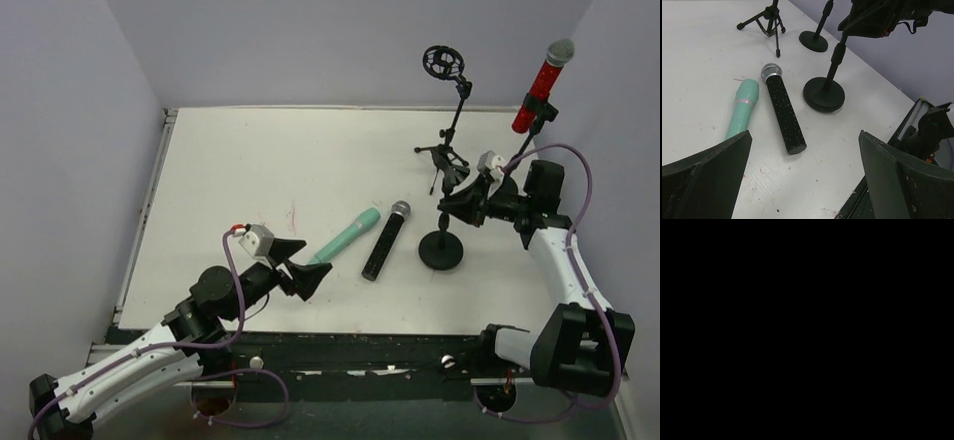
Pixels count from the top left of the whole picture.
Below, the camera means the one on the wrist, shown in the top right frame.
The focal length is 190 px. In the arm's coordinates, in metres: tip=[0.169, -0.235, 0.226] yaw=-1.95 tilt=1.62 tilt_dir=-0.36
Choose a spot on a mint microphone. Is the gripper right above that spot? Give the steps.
Mint microphone: at (743, 111)
Where the gripper would land: (758, 212)
Error right in the picture ≈ -0.065 m
Error up in the picture ≈ 0.159 m
Picture right, in the arm's axes = (cos(yaw), sin(yaw)) = (cos(-1.95), sin(-1.95)) = (-0.370, -0.929)
Picture up, in the arm's axes = (-sin(yaw), cos(yaw)) = (0.929, -0.370)
Move = error right · picture right + error up · picture up = -0.065 · (-0.370, -0.929) + 0.159 · (0.929, -0.370) = (0.172, 0.002) m
Goal = tip + move = (0.169, -0.235) + (0.172, 0.002) = (0.341, -0.233) m
Distance to move = √(0.172² + 0.002²) = 0.172 m
Lined up (within 0.02 m)? 0.172 ≥ 0.02, so no
